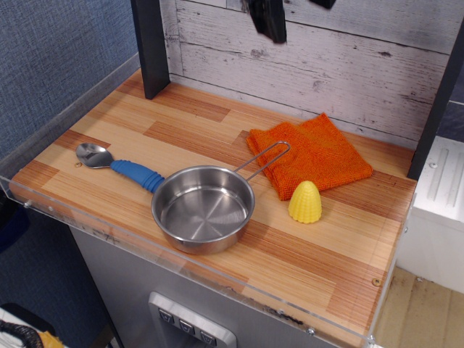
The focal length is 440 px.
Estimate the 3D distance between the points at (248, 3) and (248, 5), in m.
0.002
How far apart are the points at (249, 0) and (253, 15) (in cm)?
2.8
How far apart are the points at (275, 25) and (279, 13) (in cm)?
0.9
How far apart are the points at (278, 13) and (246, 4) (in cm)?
2.6
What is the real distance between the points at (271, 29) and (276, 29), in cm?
0.4
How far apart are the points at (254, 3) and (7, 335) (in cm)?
27.5
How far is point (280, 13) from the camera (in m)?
0.34
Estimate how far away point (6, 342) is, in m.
0.26
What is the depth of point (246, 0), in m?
0.33
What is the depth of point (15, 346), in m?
0.25
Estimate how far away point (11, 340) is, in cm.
25.6
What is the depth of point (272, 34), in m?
0.35
